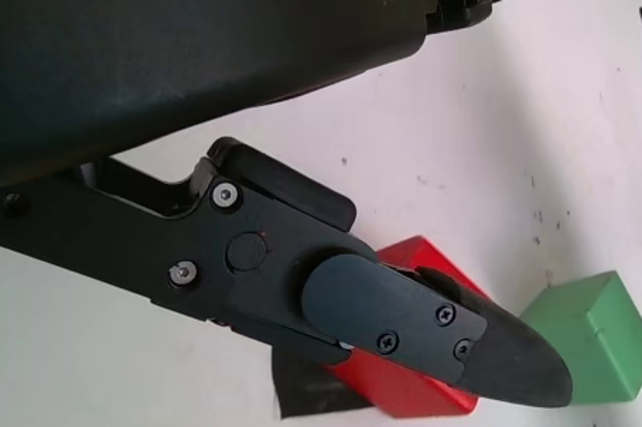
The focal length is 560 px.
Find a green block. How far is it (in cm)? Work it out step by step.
Pixel: (587, 317)
Endpoints: (563, 285), (628, 399)
Apparent span = sqrt((628 - 563)^2 + (399 - 285)^2) = 131 px
Actual span ≈ 6.5 cm
Depth = focal length * actual span / apparent span = 560 * 6.5 / 131 = 27.8 cm
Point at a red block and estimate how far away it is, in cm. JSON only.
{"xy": [399, 390], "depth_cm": 20.5}
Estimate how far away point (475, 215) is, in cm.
31.1
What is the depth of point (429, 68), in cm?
33.1
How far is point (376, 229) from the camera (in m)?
0.262
